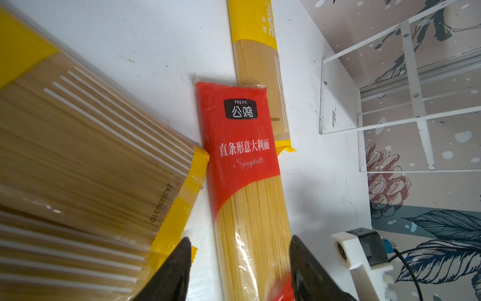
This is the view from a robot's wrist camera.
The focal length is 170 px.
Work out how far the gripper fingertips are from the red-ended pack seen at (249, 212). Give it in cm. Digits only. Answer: 8.6
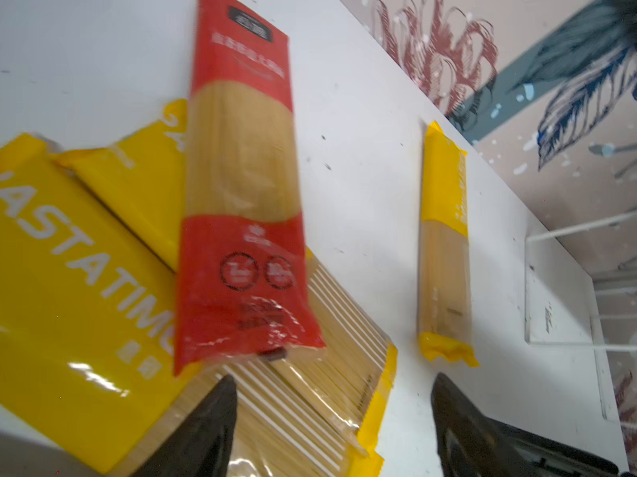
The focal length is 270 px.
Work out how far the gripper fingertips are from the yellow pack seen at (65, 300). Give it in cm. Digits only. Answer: 13.8
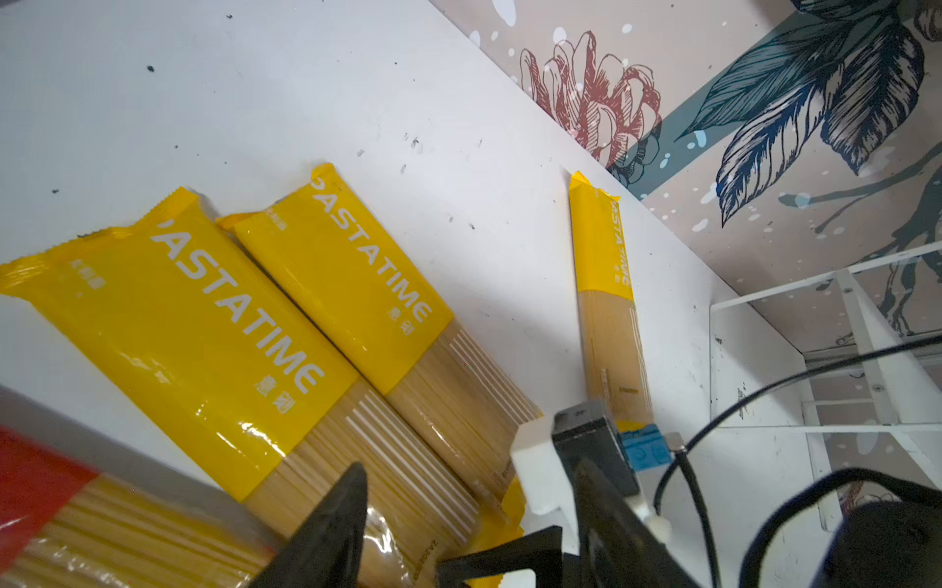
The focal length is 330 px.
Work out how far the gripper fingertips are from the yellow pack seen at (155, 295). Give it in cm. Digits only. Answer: 18.6
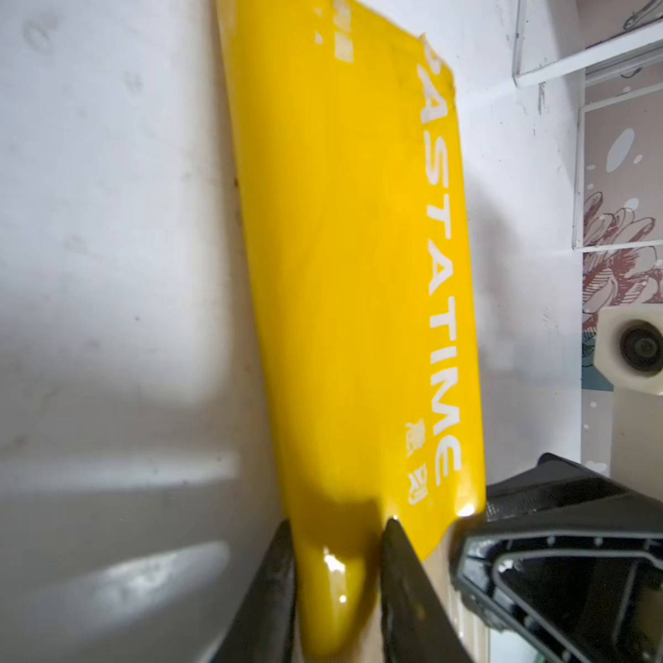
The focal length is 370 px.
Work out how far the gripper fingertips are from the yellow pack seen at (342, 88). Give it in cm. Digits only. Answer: 10.2
